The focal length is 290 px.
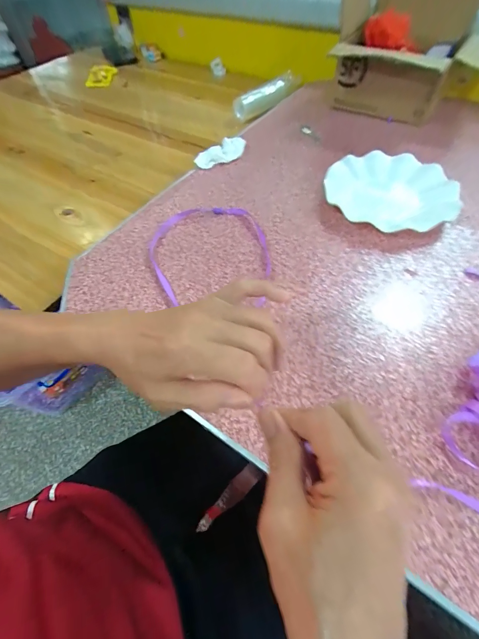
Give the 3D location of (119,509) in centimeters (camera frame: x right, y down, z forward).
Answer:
(-14.9, 23.6, 36.4)

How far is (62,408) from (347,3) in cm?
127.3

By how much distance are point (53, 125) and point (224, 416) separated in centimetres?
83.0

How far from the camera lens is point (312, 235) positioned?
417mm

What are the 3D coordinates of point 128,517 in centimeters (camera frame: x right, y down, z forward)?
(-13.6, 24.3, 36.1)

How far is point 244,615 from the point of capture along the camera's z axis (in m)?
0.368

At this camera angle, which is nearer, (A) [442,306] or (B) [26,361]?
(B) [26,361]

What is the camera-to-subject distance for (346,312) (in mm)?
345

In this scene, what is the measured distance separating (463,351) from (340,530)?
0.890 ft

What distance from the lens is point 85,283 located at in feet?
1.282

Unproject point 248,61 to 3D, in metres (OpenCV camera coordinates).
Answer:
(0.026, -0.755, 0.859)

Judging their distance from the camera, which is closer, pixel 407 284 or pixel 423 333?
pixel 423 333

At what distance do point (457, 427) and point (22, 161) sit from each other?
0.897 meters

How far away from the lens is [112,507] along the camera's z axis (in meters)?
0.363

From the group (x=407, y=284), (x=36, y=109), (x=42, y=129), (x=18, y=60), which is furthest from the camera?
(x=18, y=60)

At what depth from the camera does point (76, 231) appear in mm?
490

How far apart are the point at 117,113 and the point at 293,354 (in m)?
0.793

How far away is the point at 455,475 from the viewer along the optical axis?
0.819 ft

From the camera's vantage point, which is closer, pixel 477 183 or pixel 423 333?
pixel 423 333

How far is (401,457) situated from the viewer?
0.260 meters

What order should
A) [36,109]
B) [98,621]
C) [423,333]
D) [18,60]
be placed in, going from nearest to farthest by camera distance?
[98,621] → [423,333] → [36,109] → [18,60]

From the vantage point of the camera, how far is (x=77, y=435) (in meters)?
0.996

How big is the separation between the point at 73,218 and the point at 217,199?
260 millimetres
